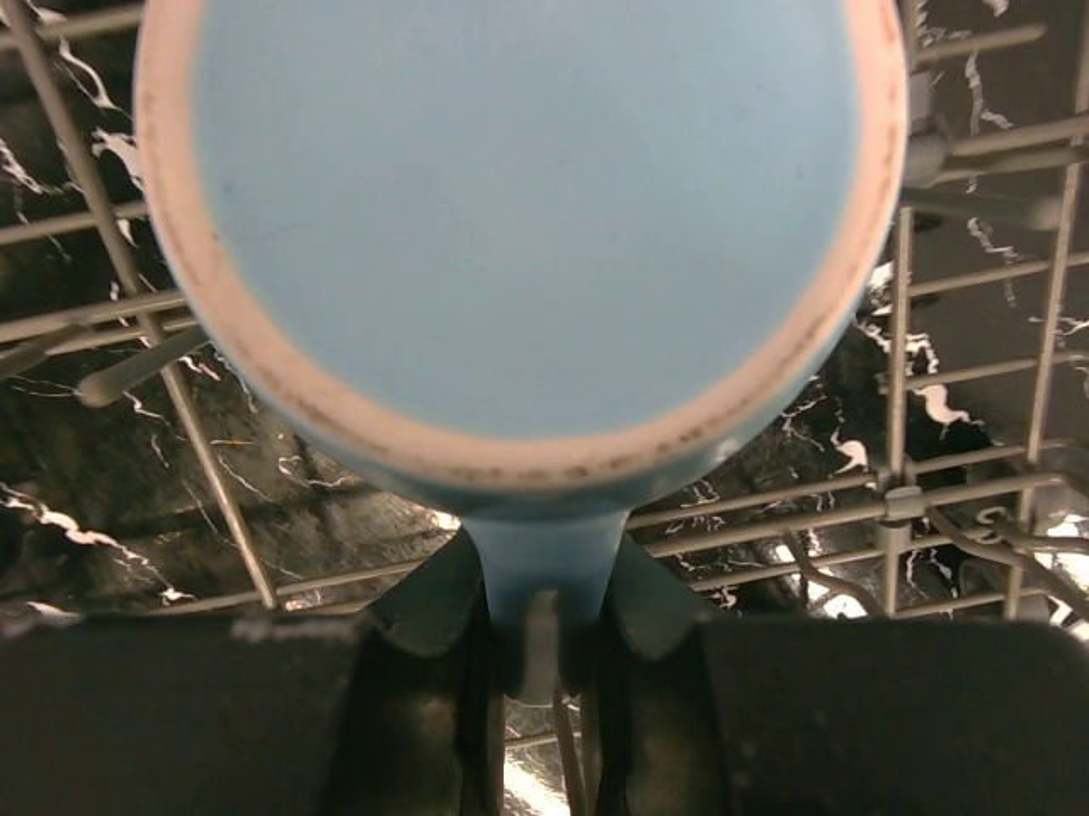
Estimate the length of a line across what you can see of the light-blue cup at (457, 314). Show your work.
True size ≈ 6.4 cm
Opposite edges: (198, 314), (849, 314)
Size in pixels = 849 − 198 = 651 px
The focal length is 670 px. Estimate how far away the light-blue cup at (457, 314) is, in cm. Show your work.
Depth = focal length × true size / size in pixels = 670 × 6.4 / 651 = 6.6 cm
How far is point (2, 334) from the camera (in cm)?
18.6
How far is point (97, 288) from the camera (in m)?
0.200
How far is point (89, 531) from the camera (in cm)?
23.0
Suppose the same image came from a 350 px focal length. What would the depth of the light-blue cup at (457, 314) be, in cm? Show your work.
Depth = focal length × true size / size in pixels = 350 × 6.4 / 651 = 3.4 cm
